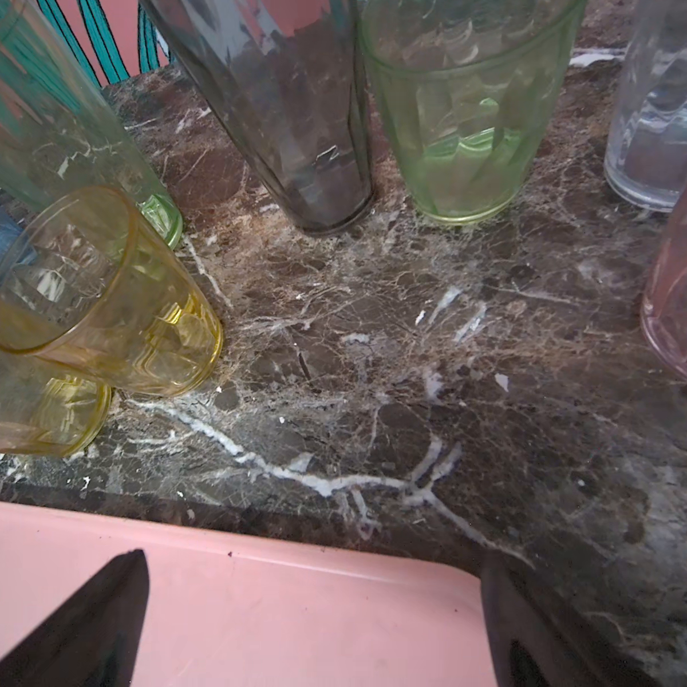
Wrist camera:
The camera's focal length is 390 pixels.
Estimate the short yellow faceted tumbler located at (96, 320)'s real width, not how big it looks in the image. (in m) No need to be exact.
~0.07 meters

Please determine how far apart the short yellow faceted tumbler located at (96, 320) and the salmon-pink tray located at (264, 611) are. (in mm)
~138 millimeters

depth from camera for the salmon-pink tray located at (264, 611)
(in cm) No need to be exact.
~17 centimeters

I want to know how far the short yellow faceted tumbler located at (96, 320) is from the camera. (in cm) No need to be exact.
~15 centimeters

